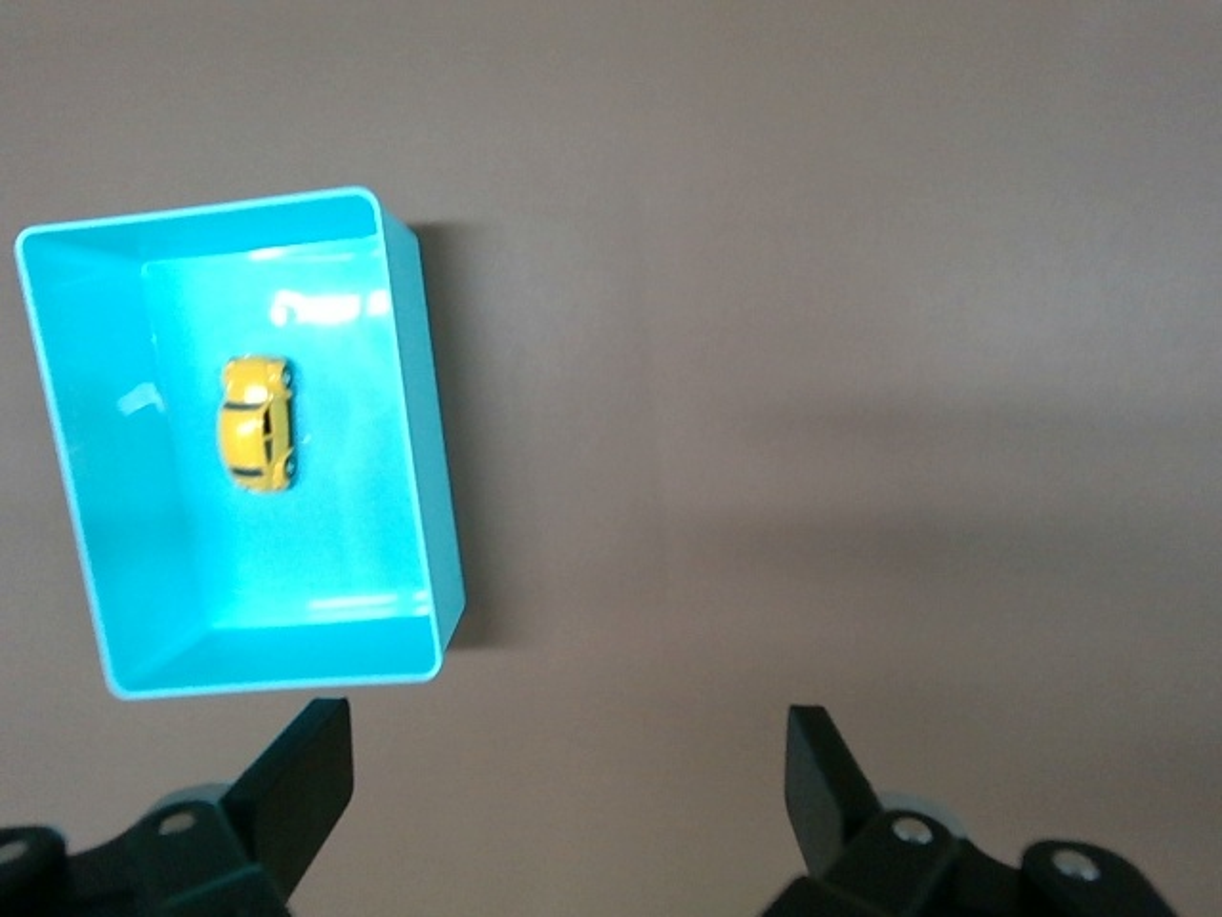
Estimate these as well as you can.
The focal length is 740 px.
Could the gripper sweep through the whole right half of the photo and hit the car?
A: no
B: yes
A
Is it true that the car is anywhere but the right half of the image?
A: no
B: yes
B
